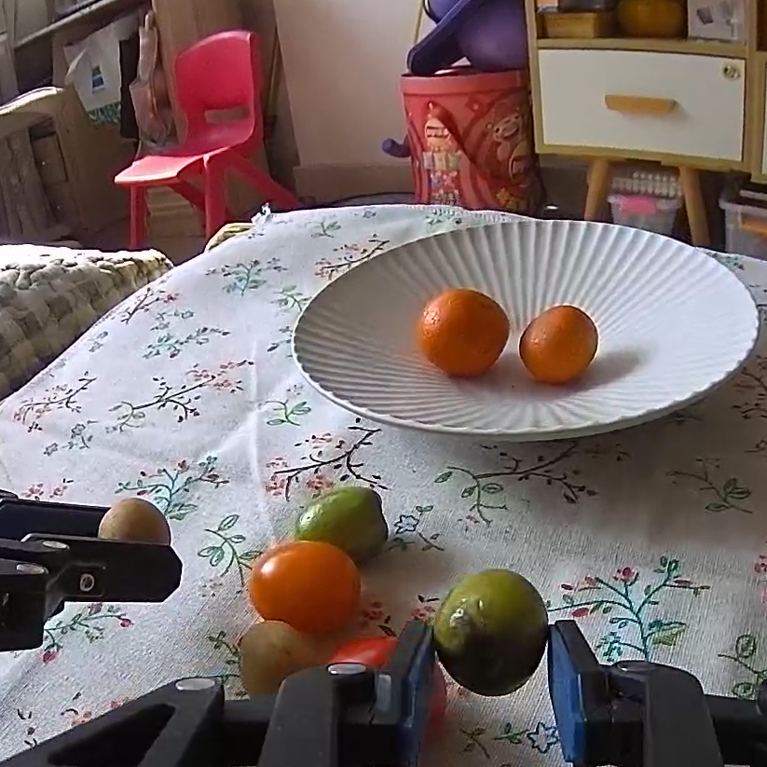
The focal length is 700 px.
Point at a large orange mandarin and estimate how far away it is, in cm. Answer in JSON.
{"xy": [460, 328], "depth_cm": 30.3}
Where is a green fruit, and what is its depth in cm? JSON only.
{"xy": [492, 618], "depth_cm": 13.4}
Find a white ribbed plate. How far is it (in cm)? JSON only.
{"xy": [678, 323], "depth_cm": 30.9}
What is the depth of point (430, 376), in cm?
31.1
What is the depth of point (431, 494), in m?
0.266
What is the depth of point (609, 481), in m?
0.265
